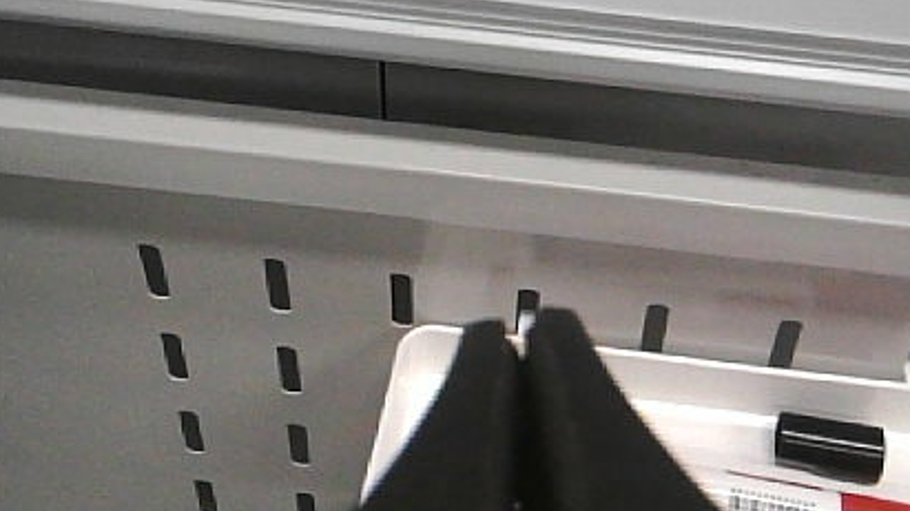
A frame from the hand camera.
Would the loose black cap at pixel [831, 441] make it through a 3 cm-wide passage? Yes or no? yes
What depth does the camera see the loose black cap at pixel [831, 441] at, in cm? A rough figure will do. Measured from the camera, the loose black cap at pixel [831, 441] is 34 cm away.
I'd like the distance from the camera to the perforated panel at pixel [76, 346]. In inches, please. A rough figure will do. The estimated depth of the perforated panel at pixel [76, 346] from the camera is 15 in.
